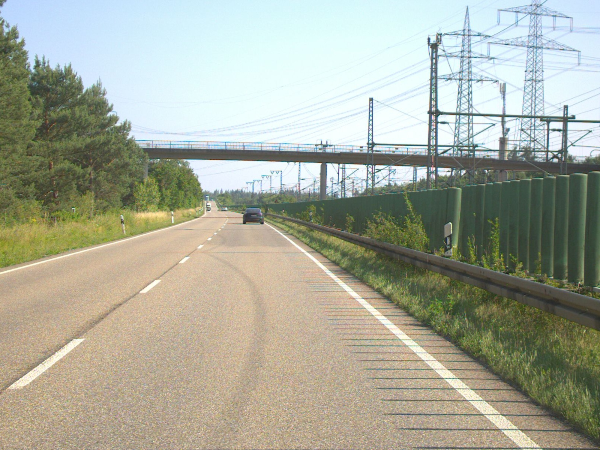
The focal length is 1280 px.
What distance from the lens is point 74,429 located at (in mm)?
8689

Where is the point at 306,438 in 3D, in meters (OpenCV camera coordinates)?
(0.05, 1.41, 8.54)

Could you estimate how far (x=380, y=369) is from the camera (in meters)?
12.3

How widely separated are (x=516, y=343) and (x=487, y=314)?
141 inches

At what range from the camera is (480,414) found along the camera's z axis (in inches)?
383

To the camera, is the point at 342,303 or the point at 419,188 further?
the point at 419,188

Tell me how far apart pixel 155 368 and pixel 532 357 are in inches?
140

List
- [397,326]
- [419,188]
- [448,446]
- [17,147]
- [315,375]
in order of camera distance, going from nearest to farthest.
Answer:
1. [448,446]
2. [315,375]
3. [397,326]
4. [419,188]
5. [17,147]

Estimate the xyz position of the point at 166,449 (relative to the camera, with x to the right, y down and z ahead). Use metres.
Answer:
(-0.84, 1.41, 8.09)

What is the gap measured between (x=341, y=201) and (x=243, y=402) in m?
48.4

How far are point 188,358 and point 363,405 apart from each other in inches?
130

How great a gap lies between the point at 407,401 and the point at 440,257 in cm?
1302

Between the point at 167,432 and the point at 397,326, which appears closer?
the point at 167,432

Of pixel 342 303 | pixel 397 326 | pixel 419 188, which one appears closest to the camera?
pixel 397 326

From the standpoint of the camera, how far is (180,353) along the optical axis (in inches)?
529

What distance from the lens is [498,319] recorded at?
16.1m

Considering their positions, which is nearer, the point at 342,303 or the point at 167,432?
the point at 167,432

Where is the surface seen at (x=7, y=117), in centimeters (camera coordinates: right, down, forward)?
(-1135, -416, 4966)

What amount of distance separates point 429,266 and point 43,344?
12.2 metres

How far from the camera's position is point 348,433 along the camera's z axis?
8.93 m

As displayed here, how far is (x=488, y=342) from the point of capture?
1376cm

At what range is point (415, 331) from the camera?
16010 millimetres

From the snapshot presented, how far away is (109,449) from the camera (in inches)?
319
